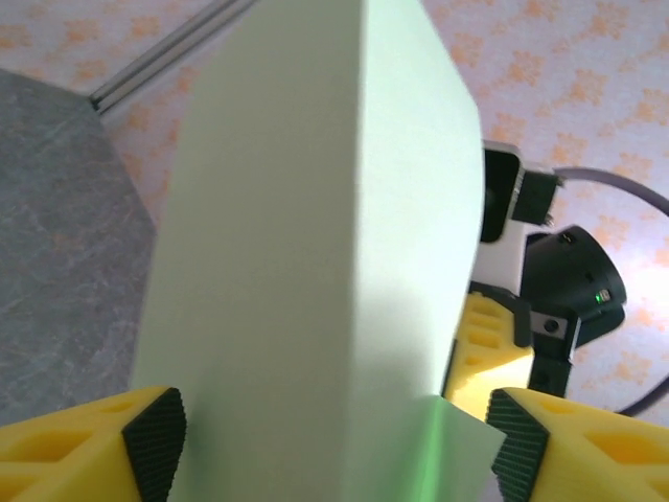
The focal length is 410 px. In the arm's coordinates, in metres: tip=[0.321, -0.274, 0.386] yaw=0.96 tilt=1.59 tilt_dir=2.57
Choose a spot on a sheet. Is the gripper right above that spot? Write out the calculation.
Sheet: at (304, 263)
Spot straight below the gripper: (211, 457)
Error right in the image ≈ -0.031 m, after correcting for the viewing angle (in raw pixels, the point is right of the landing spot)
Error up in the image ≈ 0.008 m
Image right, in the arm's axes = (cos(yaw), sin(yaw)) = (cos(0.96), sin(0.96)) = (0.574, 0.819)
Image up, in the arm's axes = (-sin(yaw), cos(yaw)) = (-0.819, 0.574)
Move = error right · image right + error up · image up = -0.031 · (0.574, 0.819) + 0.008 · (-0.819, 0.574) = (-0.024, -0.021) m
Goal = tip + move = (0.321, -0.274) + (-0.024, -0.021) = (0.297, -0.295) m
Length of the move = √((-0.024)² + (-0.021)²) = 0.032 m
Lined up (within 0.02 m)? 0.032 ≥ 0.02, so no
